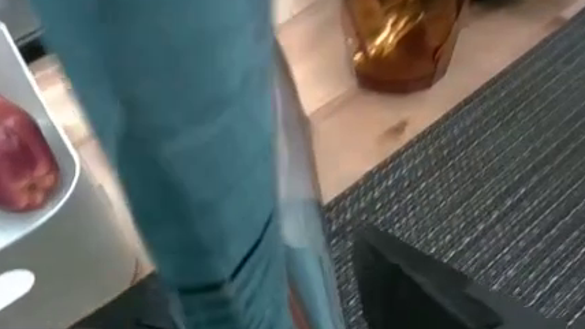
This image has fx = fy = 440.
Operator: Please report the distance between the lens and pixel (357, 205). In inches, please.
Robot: 9.3 inches from the camera.
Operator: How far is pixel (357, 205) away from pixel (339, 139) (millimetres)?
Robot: About 49 millimetres.
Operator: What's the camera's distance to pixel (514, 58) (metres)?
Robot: It's 0.294 metres away.
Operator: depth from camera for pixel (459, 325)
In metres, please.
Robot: 0.063 metres from the camera.
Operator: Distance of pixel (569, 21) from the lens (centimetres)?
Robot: Looks like 30.7 centimetres.
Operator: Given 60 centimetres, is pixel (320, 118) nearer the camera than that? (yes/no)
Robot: yes
